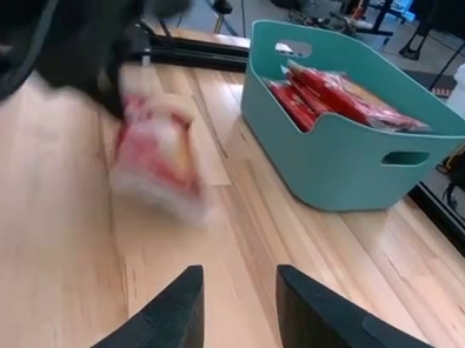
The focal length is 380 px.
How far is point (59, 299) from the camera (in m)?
0.281
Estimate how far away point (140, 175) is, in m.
0.315
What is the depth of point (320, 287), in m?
0.090
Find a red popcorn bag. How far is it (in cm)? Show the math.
Pixel: (154, 171)
Edges: (115, 150), (196, 163)
Size in pixels = sqrt((196 - 115)**2 + (163 - 150)**2) = 82 px
Physical size ~ 7.2 cm
Depth = focal length * physical size / size in pixels = 380 * 7.2 / 82 = 33.4 cm
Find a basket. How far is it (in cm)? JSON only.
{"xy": [350, 166], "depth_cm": 38.1}
